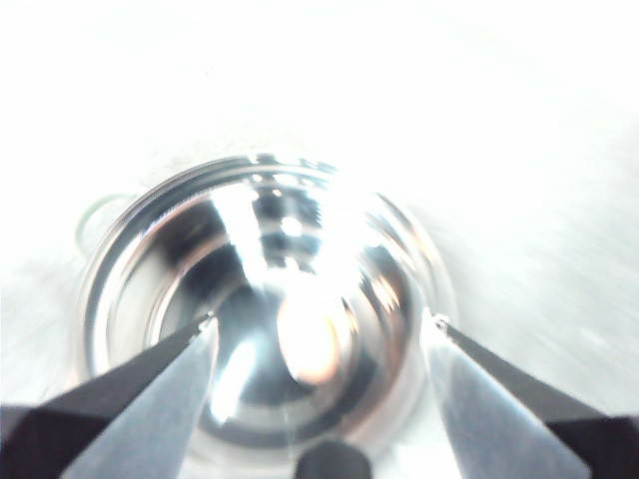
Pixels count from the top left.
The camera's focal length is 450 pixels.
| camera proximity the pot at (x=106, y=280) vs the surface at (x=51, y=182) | the pot at (x=106, y=280) |
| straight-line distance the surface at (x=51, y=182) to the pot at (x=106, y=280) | 230mm |
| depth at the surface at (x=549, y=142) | 488mm |
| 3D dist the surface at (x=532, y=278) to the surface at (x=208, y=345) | 393mm |
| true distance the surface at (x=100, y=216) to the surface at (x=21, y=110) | 161mm |
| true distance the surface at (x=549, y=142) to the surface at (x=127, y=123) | 452mm |
